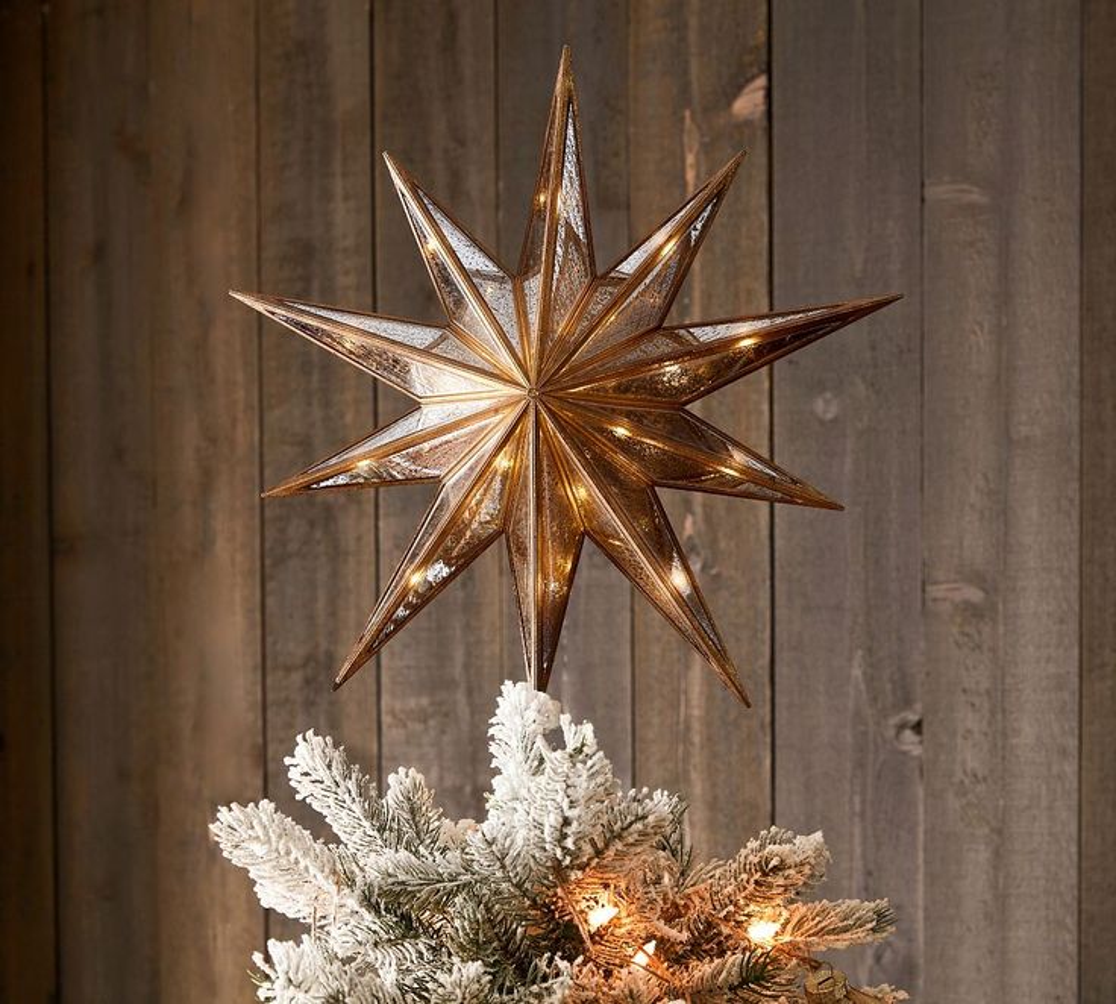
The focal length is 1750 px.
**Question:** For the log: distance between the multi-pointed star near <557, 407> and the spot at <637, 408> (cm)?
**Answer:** roughly 4.5 cm

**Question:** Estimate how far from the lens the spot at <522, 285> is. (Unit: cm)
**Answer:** roughly 96.7 cm

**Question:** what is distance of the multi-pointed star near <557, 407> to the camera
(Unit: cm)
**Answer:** roughly 92.5 cm

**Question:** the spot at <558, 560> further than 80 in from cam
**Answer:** no

